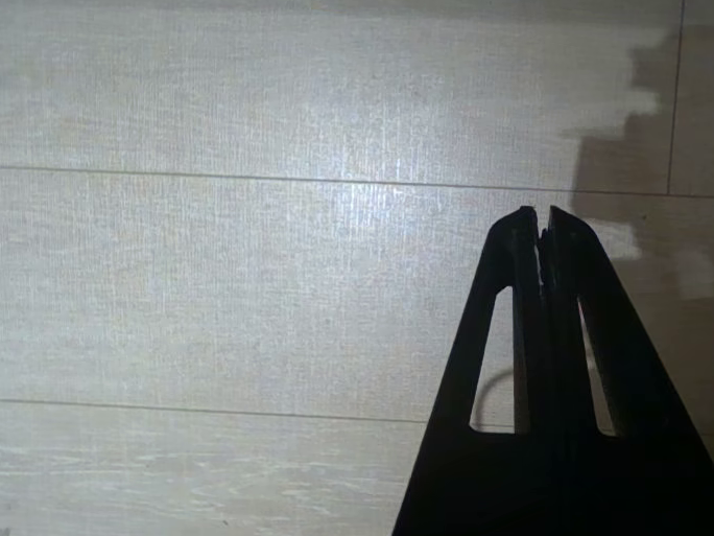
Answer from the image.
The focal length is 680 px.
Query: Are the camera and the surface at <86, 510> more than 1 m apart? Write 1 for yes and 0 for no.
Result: 0
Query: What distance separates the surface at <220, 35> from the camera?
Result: Approximately 0.538 m.
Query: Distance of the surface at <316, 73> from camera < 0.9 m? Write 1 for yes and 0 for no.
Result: 1
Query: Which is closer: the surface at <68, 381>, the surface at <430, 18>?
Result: The surface at <430, 18> is closer to the camera.
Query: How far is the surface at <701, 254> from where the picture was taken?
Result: Somewhere near 0.495 m.
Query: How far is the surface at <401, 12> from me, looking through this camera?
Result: I'd say 0.508 m.
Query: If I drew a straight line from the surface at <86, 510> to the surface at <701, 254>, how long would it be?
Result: Best guess: 0.567 m.
